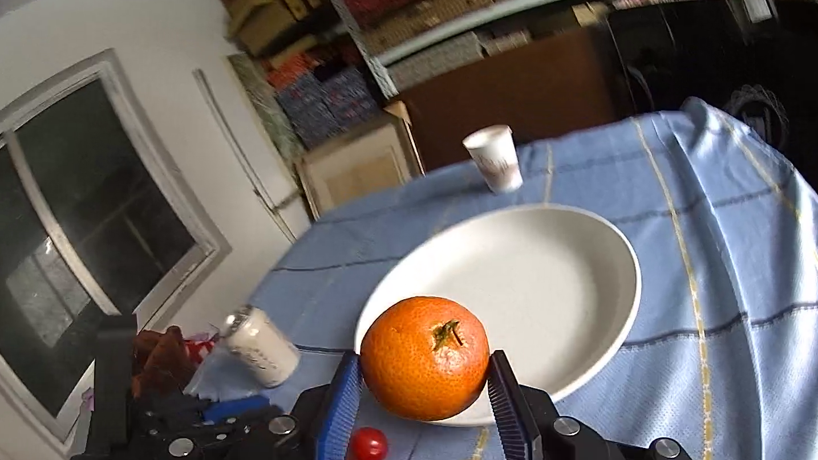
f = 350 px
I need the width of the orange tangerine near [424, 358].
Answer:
4 cm
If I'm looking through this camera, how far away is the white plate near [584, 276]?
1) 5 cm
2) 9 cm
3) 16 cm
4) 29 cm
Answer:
4
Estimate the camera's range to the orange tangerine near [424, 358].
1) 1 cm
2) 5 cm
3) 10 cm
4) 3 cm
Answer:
3
